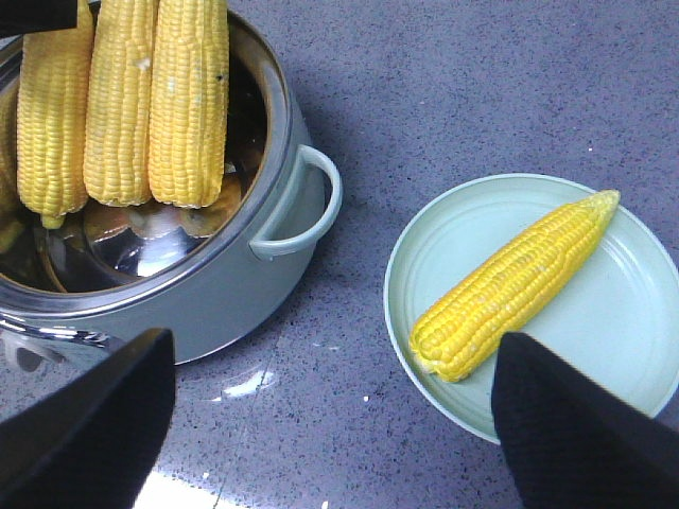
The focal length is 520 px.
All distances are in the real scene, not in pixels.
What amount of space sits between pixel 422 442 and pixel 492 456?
0.045 meters

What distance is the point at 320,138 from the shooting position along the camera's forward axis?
0.476 m

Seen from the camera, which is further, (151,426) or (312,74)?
(312,74)

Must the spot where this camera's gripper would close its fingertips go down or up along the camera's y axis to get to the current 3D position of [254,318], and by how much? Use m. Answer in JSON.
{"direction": "down", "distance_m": 0.026}

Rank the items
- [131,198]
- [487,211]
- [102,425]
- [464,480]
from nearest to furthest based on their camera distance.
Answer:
[102,425], [464,480], [131,198], [487,211]

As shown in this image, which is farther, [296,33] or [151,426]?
[296,33]

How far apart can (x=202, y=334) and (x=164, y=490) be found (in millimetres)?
119

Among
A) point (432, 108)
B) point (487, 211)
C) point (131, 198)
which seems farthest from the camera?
point (432, 108)

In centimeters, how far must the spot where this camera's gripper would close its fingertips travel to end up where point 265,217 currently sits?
19.3

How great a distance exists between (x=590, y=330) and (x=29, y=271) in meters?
0.383

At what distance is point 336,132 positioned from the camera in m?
0.478

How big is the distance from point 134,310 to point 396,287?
7.12 inches

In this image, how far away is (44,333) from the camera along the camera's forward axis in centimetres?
29.3

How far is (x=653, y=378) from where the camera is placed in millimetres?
336

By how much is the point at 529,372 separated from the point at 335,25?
0.497 m

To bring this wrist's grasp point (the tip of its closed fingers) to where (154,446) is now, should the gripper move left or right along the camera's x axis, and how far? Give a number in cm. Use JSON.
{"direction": "left", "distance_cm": 3.8}

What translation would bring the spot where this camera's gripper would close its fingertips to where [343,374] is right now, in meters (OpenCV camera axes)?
(0.002, 0.069, 0.262)

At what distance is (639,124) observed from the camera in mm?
447

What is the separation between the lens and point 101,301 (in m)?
0.282

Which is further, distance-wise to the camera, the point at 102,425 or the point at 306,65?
the point at 306,65

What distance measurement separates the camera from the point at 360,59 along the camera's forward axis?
513mm

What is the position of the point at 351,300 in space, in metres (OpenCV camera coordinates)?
(0.009, 0.048, 0.406)

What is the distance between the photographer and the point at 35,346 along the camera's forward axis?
30.9 centimetres

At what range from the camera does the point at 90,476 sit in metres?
0.082

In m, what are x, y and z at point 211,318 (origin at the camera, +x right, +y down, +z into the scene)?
(-0.080, 0.050, 0.328)

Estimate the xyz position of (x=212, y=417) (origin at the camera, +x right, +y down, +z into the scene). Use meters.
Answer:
(-0.092, 0.129, 0.381)
